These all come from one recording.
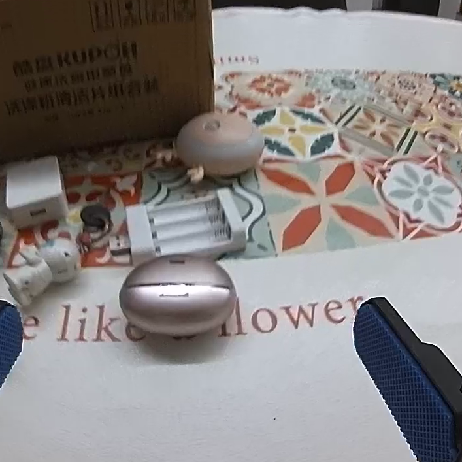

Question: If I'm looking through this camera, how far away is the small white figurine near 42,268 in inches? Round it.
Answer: Roughly 9 inches

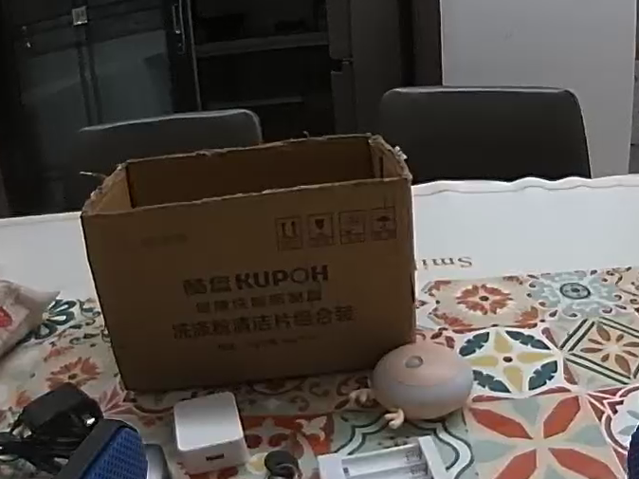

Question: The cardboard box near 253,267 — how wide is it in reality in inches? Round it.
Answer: Roughly 9 inches

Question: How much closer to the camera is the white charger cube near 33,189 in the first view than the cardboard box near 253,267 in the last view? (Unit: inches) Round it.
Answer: 4 inches

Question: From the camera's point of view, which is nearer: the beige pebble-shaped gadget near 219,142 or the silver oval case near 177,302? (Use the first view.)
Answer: The silver oval case

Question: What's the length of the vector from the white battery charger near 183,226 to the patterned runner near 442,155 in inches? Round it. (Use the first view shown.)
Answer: Roughly 10 inches

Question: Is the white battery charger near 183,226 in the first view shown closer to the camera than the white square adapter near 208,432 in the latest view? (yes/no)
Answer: Yes

